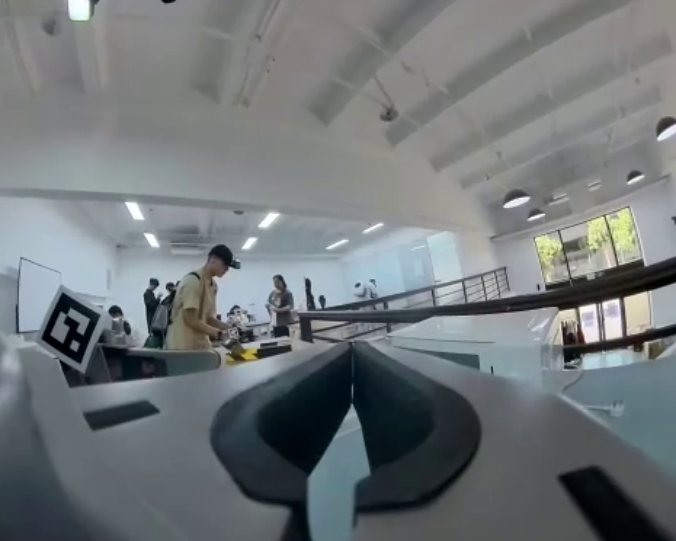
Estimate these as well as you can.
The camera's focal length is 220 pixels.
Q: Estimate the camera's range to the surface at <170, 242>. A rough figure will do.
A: 536 centimetres or so.
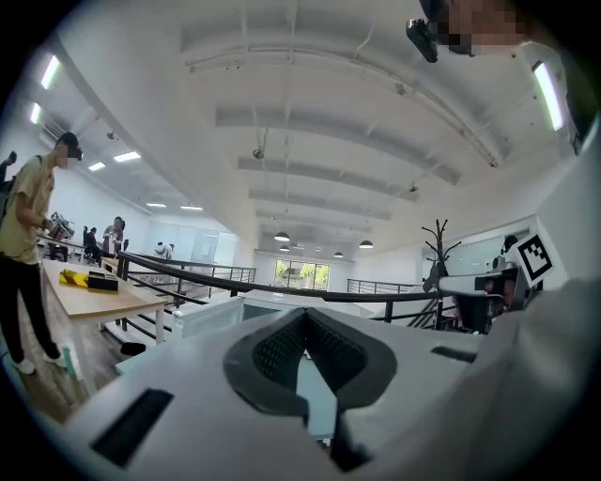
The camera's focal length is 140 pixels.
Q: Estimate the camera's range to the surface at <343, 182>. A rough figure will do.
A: 383 centimetres or so.
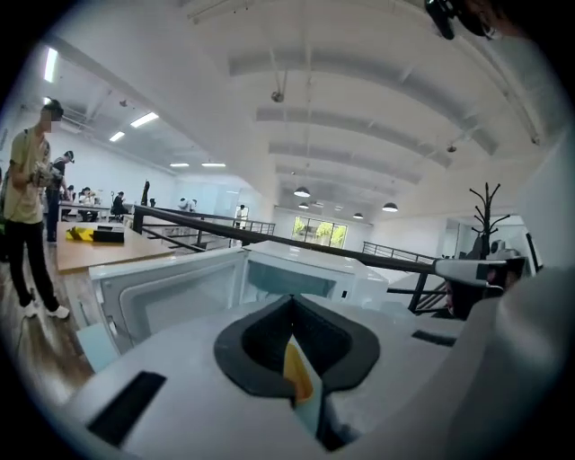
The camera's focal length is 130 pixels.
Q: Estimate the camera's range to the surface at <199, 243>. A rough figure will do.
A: 244 centimetres or so.
